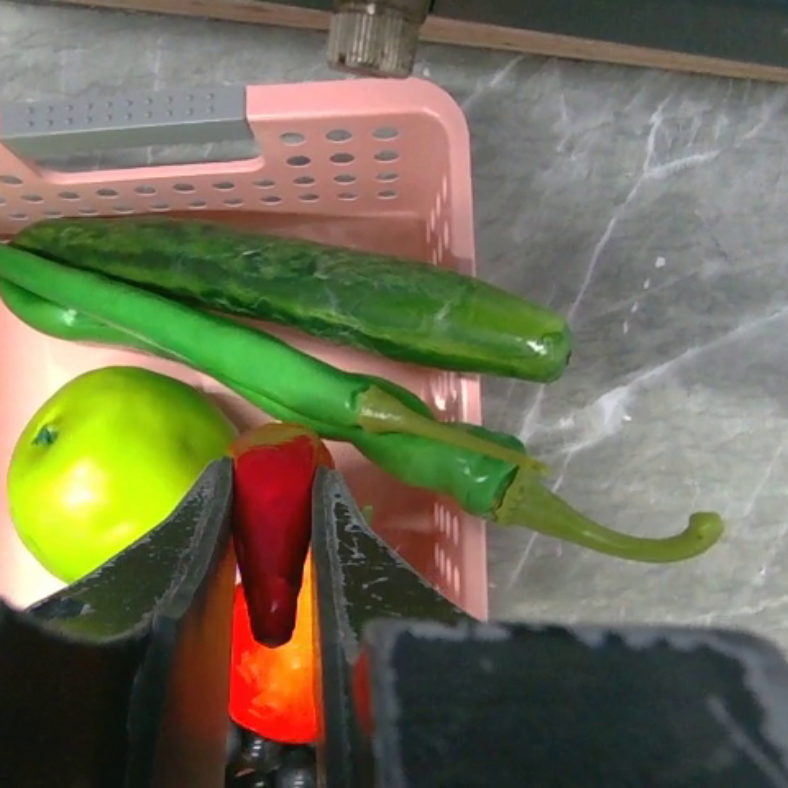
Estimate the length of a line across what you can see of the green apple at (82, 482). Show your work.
Physical size ≈ 7.4 cm
Endpoints: (24, 541), (181, 383)
Size in the image = √((181 - 24)² + (541 - 383)²) = 223 px
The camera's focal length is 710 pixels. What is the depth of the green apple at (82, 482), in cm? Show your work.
Distance from the camera = focal length · physical size / size in the image = 710 · 7.4 / 223 = 23.6 cm
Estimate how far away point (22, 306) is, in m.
0.279
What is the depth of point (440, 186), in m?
0.222
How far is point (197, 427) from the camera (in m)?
0.224
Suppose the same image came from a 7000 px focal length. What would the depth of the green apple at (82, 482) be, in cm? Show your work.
Distance from the camera = focal length · physical size / size in the image = 7000 · 7.4 / 223 = 232.3 cm
